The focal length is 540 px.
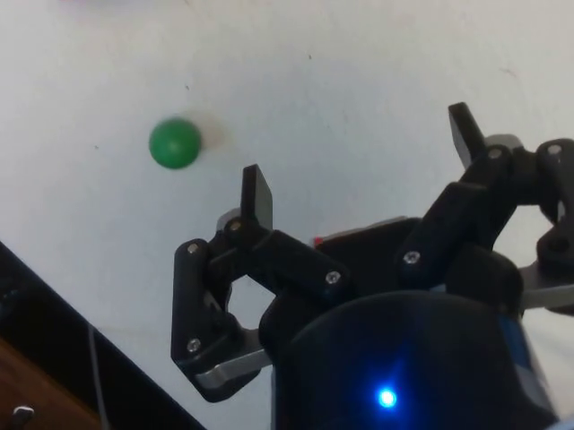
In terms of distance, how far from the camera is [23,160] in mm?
521

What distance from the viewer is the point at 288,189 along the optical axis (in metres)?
0.523

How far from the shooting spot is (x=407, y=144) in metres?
0.479

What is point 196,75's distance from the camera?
44.8 cm

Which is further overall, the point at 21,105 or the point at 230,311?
the point at 230,311

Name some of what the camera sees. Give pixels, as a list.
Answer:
- red cube (320, 241)

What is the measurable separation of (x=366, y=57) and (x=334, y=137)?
7.7cm

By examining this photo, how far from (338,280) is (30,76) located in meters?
0.418

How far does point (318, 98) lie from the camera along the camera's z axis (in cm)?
45.4

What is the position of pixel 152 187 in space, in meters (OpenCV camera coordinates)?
(-0.134, -0.036, 0.533)

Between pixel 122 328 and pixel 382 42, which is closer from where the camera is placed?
pixel 382 42

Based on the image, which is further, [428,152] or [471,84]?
[428,152]

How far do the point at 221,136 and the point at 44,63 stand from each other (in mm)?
154

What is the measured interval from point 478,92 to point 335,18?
0.131 metres

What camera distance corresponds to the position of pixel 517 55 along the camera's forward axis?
16.49 inches

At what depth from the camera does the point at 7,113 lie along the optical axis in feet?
1.594

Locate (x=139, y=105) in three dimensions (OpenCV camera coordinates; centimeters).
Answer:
(-12.8, -10.3, 47.1)

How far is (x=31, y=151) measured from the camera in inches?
20.23
